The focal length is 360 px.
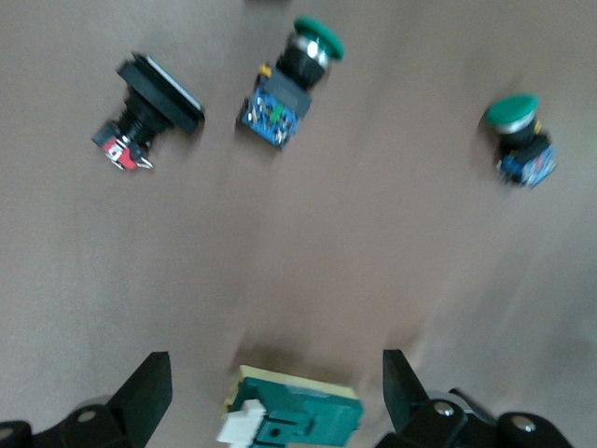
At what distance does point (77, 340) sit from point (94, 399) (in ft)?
0.17

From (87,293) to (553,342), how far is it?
50.4cm

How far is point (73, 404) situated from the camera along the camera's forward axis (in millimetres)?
267

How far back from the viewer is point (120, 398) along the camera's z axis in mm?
116

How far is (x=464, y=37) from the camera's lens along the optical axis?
0.939 feet

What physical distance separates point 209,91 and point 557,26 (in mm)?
305

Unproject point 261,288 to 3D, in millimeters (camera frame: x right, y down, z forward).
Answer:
(-31, 51, 290)

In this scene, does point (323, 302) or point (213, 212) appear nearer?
point (213, 212)

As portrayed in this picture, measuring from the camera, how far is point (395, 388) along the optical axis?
4.95 inches

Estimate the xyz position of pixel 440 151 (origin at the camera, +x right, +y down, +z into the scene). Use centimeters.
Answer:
(12.0, -6.3, 30.9)

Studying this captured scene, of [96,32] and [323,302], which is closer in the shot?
[96,32]

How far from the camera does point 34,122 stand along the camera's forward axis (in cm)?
21.2

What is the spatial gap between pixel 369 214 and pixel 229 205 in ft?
0.39

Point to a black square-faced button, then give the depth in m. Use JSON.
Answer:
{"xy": [150, 112], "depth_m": 0.207}

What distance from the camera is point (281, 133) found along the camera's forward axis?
0.23 m

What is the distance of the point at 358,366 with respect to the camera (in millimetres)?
347

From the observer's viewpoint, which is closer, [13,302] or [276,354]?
[13,302]

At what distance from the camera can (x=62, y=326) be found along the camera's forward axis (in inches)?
9.80
